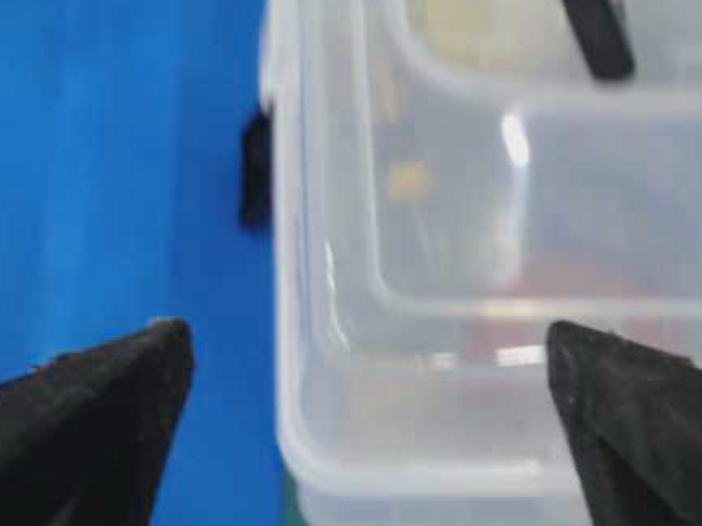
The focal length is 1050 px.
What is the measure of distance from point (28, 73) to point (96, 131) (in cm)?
4.3

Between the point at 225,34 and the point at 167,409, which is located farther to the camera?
the point at 225,34

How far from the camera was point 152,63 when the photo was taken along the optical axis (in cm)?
46.2

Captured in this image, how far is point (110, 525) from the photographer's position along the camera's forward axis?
0.422ft

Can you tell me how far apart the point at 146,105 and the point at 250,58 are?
0.052 meters

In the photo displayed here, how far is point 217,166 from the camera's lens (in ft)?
1.424

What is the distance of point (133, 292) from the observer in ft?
1.306

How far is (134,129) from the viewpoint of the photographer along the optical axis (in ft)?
1.449

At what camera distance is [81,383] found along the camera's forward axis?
122 millimetres

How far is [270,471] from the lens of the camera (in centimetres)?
36.3

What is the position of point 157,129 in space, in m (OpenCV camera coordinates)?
(-0.081, -0.055, 0.442)

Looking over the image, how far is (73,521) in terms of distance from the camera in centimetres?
12.4

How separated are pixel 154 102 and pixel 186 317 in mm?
107

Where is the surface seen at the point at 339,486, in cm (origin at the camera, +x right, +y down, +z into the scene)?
(-0.3, 6.0, 28.1)

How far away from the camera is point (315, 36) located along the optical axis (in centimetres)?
37.7

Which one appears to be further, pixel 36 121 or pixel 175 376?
pixel 36 121

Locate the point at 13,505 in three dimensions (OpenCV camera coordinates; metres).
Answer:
(-0.032, 0.023, 0.101)

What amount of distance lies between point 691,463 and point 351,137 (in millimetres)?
274

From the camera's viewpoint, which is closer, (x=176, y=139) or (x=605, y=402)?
(x=605, y=402)

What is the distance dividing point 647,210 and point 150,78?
0.217m

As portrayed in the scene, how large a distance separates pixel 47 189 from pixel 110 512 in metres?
0.311
